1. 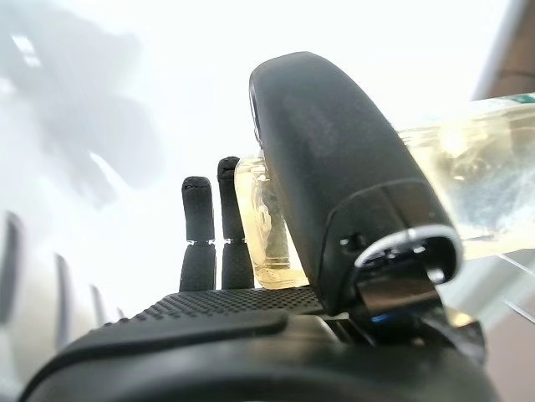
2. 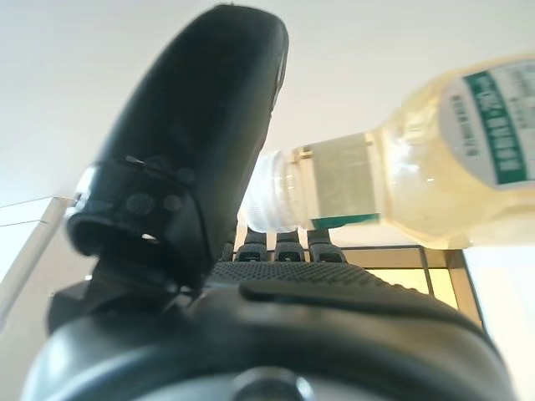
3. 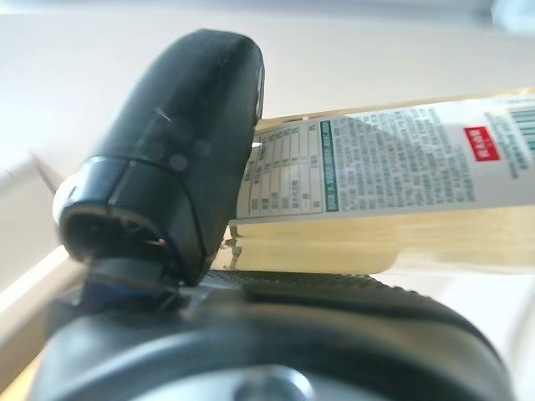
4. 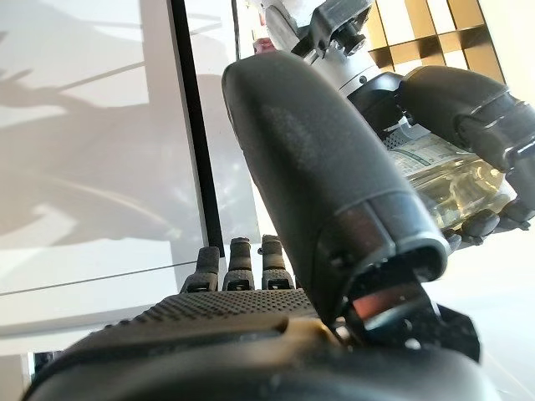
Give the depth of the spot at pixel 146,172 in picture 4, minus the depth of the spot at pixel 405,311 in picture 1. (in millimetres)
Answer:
265 mm
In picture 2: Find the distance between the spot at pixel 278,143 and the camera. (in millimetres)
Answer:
About 322 mm
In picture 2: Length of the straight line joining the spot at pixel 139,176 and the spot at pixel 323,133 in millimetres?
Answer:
About 278 mm
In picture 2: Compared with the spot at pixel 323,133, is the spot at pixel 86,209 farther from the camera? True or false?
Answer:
False
